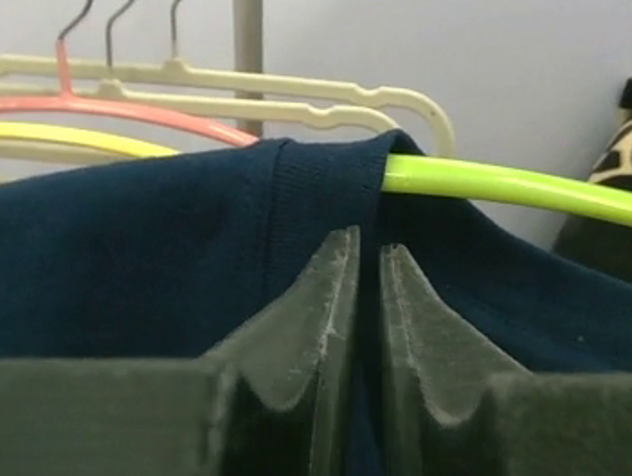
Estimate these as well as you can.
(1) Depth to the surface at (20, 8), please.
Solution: 55.8 centimeters
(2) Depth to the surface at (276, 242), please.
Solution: 14.9 centimeters
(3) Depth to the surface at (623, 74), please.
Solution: 82.7 centimeters
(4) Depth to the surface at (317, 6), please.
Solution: 64.8 centimeters
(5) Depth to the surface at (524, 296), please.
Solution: 16.9 centimeters
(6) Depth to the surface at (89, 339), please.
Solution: 16.5 centimeters
